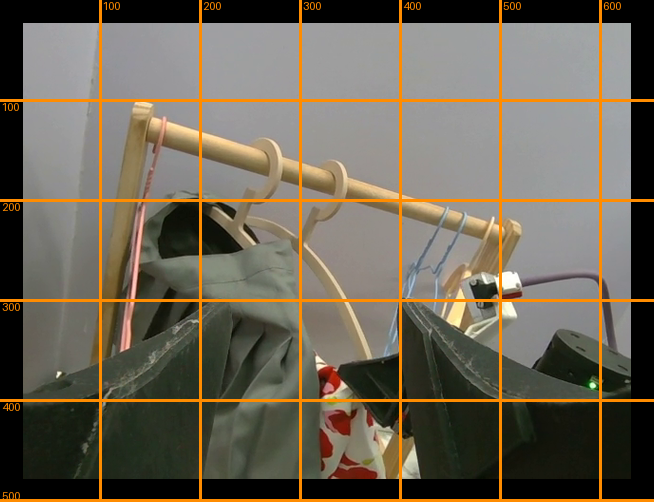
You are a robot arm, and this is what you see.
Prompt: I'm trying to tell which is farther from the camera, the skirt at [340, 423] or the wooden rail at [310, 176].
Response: the wooden rail

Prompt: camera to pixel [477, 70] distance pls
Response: roughly 702 millimetres

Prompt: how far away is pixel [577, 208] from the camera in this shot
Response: roughly 834 millimetres

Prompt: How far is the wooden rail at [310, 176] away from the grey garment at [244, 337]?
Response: roughly 206 millimetres

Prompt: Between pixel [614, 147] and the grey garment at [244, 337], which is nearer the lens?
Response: the grey garment at [244, 337]

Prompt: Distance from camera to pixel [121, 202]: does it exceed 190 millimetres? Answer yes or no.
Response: yes

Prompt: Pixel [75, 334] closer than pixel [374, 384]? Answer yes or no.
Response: no

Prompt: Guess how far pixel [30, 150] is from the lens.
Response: roughly 532 millimetres

